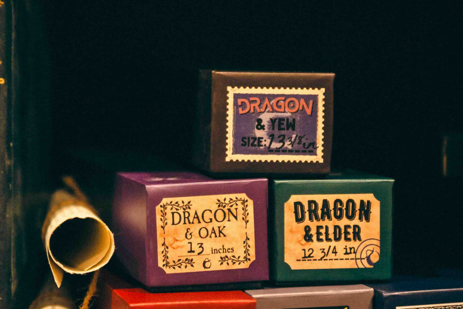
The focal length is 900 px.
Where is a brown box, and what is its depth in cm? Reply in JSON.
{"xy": [264, 122], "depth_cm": 42.9}
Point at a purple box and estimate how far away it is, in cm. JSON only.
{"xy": [191, 228], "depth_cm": 42.0}
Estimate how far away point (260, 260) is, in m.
0.428
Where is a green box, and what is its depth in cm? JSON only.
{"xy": [331, 228], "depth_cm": 43.3}
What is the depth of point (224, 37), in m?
0.566
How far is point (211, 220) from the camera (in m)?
0.422
